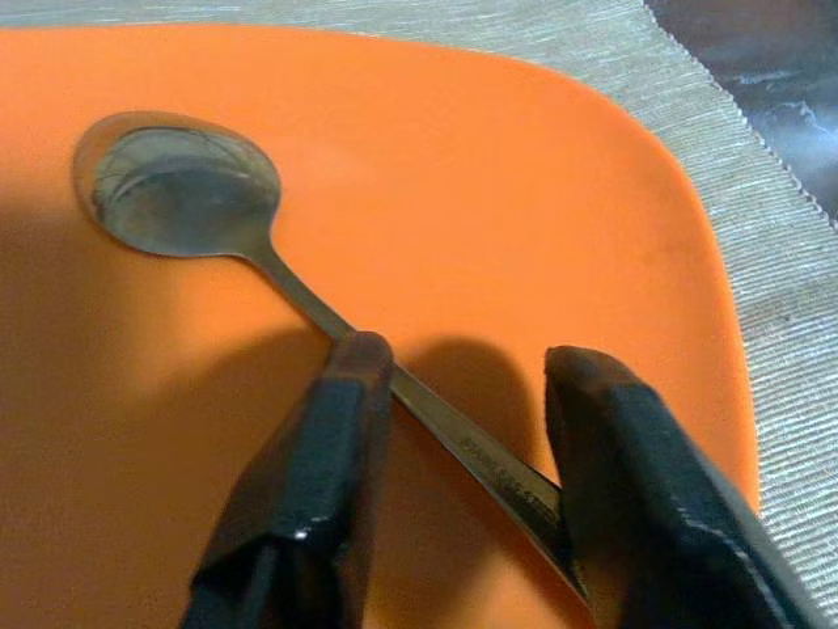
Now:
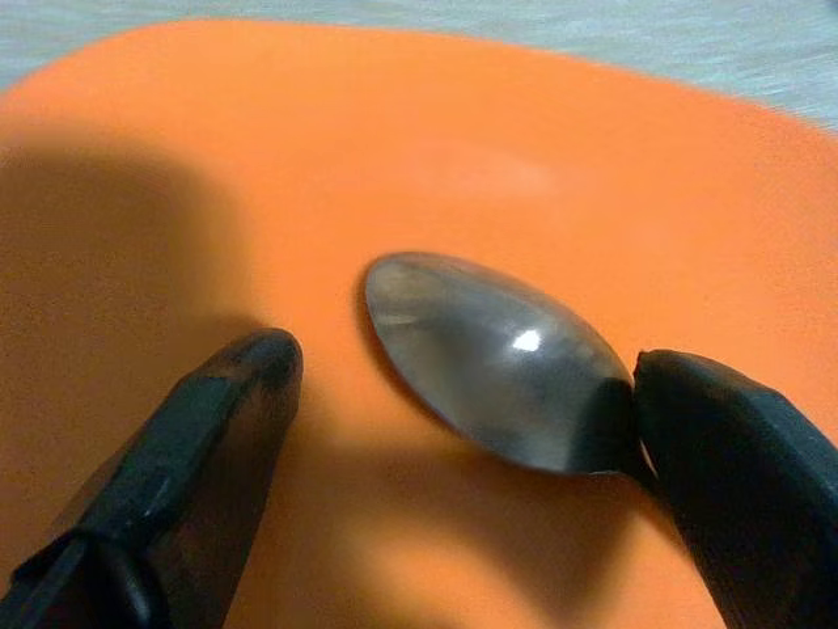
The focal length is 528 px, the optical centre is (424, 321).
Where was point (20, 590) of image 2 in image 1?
on the gripper
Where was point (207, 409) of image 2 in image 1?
on the gripper
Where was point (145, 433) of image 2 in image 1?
on the gripper
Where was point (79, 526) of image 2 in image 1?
on the gripper
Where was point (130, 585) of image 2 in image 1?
on the gripper
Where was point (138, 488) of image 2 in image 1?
on the gripper
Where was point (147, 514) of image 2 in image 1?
on the gripper
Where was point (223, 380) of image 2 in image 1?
on the gripper
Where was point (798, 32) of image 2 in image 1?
out of view
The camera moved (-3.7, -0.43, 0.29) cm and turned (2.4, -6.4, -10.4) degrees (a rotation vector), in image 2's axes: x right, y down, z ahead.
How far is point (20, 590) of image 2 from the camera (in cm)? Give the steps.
Match in image 1: it moves with the camera, so can't triangulate
Estimated depth ≈ 5.2 cm
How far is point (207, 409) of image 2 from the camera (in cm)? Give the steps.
Match in image 1: it moves with the camera, so can't triangulate
Estimated depth ≈ 6.7 cm
